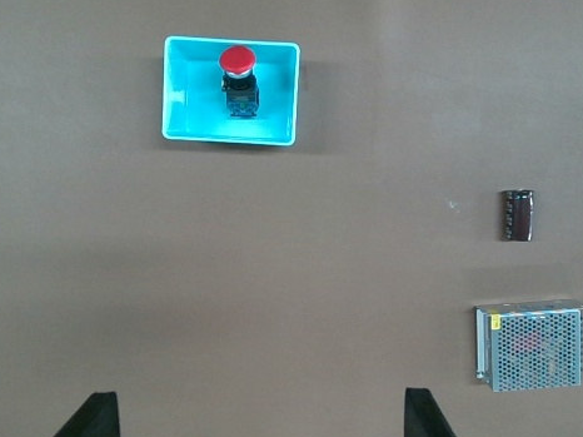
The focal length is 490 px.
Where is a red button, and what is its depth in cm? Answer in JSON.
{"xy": [235, 61], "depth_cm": 50.4}
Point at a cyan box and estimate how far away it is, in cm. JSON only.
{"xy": [190, 102], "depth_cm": 58.4}
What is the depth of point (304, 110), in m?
0.588
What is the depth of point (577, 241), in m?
0.607
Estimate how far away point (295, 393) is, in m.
0.628
